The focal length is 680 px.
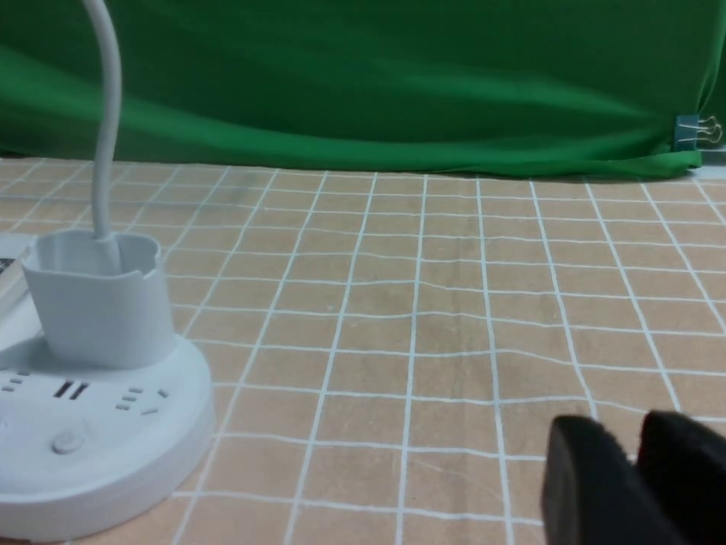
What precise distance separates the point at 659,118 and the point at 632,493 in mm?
612

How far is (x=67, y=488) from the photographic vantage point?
298 millimetres

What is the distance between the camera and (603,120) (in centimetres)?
63.1

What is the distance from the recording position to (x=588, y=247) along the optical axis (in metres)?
0.529

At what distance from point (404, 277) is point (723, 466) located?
0.413m

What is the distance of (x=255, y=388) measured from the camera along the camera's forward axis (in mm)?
395

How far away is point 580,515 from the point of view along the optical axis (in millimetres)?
83

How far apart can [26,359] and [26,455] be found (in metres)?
0.075

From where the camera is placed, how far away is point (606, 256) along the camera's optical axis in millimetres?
518

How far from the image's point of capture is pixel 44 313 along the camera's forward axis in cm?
35.6

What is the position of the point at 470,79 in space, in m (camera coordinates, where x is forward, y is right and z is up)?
(0.639, 0.099, 0.179)

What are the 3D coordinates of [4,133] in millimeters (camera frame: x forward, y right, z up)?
(692, -357, 138)

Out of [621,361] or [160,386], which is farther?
[621,361]

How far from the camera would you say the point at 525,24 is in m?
0.606

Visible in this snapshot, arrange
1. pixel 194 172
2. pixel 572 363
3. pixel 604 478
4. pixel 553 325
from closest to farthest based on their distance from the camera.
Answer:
1. pixel 604 478
2. pixel 572 363
3. pixel 553 325
4. pixel 194 172

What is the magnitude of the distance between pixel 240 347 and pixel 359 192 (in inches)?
9.91

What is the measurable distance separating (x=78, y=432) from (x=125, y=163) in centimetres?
43.4

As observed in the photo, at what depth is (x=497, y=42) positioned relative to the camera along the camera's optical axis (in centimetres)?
61.9

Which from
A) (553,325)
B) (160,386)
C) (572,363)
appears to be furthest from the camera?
(553,325)

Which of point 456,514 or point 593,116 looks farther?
point 593,116

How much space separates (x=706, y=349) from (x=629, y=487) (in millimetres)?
371

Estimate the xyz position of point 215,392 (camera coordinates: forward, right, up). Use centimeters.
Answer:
(39.3, -8.5, -6.9)

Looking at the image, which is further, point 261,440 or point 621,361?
point 621,361
